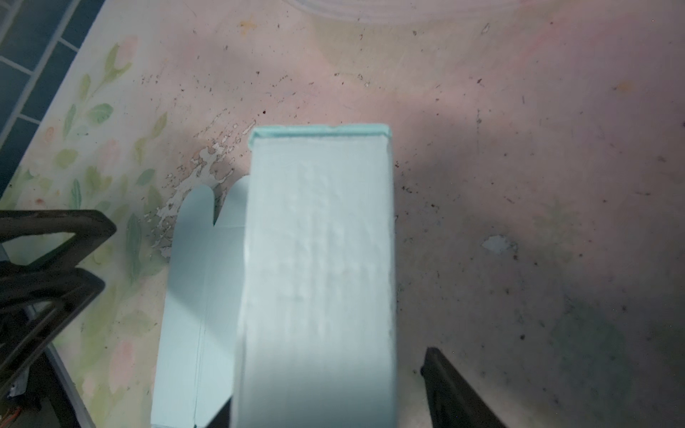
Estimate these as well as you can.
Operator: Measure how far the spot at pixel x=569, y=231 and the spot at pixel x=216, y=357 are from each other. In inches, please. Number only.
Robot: 9.5
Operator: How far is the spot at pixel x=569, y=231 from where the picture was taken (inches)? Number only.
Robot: 5.2
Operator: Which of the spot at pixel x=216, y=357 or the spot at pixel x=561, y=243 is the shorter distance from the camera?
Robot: spot at pixel x=561, y=243
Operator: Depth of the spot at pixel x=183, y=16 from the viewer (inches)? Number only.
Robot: 10.9
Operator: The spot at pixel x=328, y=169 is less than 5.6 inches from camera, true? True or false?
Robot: true
